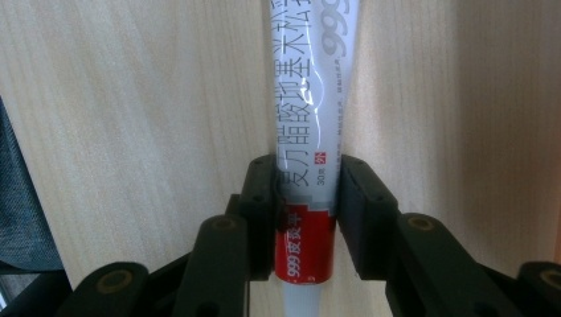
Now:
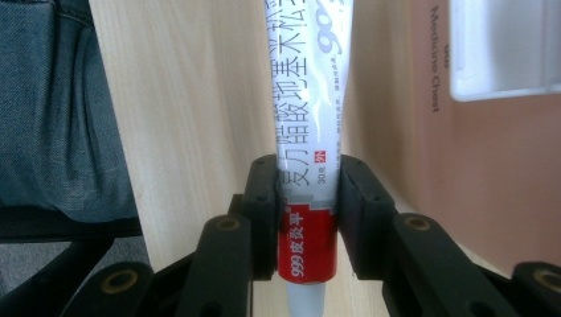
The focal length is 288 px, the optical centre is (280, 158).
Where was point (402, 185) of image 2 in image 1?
hidden
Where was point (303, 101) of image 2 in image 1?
moved
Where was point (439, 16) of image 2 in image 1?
out of view
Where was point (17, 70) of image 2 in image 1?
out of view
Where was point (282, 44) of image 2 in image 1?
moved
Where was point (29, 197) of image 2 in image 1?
out of view
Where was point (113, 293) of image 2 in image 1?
on the gripper
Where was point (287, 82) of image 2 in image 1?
moved
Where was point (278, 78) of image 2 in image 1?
moved
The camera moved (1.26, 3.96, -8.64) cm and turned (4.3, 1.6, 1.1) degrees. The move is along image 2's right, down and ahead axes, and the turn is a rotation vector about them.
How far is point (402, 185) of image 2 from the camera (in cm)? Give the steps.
Match in image 1: hidden, so can't triangulate
Estimated depth ≈ 20.4 cm
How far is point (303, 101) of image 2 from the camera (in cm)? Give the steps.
Match in image 1: it moved, so can't triangulate
Estimated depth ≈ 7.1 cm
